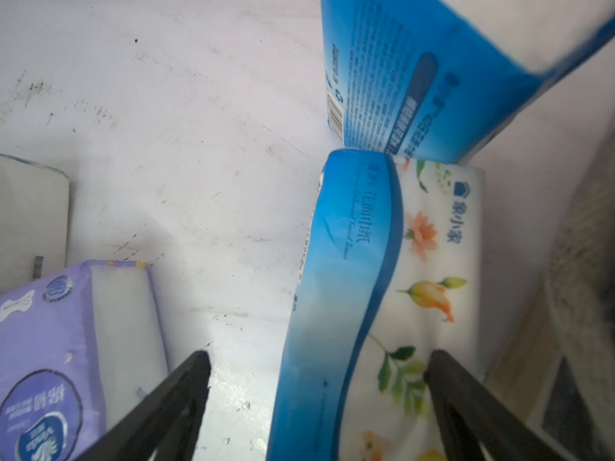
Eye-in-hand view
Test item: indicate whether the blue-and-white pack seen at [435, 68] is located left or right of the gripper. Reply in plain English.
For alignment with the blue-and-white pack seen at [435, 68], the direction of travel is right.
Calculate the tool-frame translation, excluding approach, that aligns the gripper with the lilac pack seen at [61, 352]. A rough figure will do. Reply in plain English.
Aligning the claw with the lilac pack seen at [61, 352] in the tool frame takes 13 centimetres left and 3 centimetres down.
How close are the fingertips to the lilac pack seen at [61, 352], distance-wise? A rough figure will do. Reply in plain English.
Measured from the fingertips, the lilac pack seen at [61, 352] is 14 centimetres away.
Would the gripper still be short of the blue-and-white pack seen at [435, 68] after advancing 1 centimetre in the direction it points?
yes
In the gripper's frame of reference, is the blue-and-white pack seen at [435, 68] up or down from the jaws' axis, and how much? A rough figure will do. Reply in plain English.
For the arm to point straight at the blue-and-white pack seen at [435, 68], its up/down shift in gripper coordinates is 9 centimetres up.
